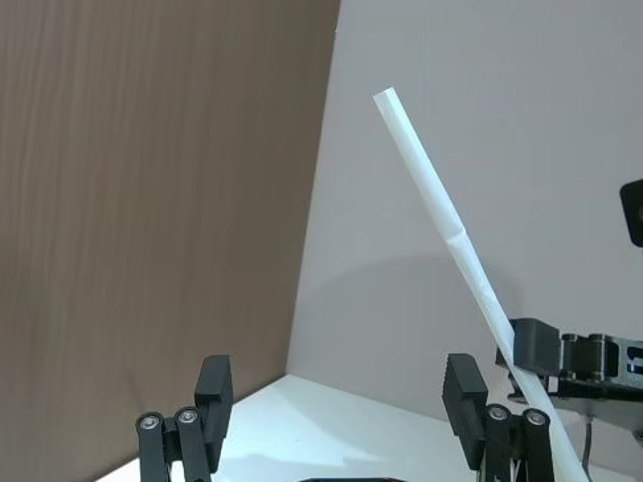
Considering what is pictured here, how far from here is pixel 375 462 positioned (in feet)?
1.902

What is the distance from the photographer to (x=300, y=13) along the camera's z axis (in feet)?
2.159

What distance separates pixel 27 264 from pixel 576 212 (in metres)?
0.603

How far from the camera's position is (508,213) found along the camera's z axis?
2.241ft

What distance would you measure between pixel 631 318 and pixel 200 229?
20.79 inches

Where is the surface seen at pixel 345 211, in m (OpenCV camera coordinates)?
(0.036, -0.043, 0.765)

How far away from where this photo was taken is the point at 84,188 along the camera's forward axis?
399 mm

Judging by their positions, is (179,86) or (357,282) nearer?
(179,86)

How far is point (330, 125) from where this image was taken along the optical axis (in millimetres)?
768

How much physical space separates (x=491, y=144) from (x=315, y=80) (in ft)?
0.829

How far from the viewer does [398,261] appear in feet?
2.426

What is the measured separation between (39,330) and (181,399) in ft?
0.749

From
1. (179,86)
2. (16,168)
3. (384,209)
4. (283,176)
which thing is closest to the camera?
(16,168)

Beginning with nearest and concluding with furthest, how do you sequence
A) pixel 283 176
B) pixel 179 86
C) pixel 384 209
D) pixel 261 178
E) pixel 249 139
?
pixel 179 86, pixel 249 139, pixel 261 178, pixel 283 176, pixel 384 209

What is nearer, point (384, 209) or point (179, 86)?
point (179, 86)

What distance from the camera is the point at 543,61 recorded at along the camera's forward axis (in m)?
0.660

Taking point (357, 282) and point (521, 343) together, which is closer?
point (521, 343)

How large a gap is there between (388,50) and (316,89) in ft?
0.367

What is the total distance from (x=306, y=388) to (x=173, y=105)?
1.532 feet

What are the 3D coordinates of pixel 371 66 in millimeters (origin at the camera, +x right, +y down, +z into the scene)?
(70, -244, 742)

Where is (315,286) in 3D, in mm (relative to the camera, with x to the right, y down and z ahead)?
(-9, 70, 788)

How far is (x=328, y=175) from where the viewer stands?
2.534 feet

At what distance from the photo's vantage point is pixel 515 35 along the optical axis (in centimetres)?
67.1
